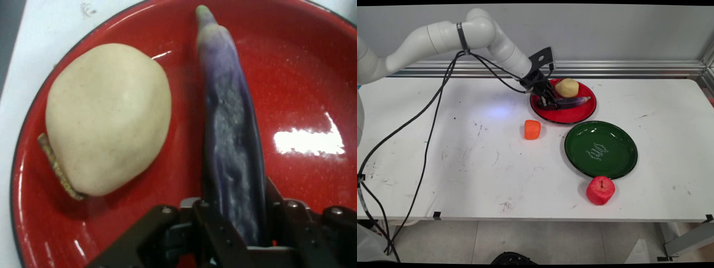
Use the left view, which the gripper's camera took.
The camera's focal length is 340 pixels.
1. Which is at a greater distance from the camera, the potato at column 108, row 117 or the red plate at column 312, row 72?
red plate
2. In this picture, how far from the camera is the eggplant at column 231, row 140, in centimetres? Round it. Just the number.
17
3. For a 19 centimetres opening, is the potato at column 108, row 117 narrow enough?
Yes.
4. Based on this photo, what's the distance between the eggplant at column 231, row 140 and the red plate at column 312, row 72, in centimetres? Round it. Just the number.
10
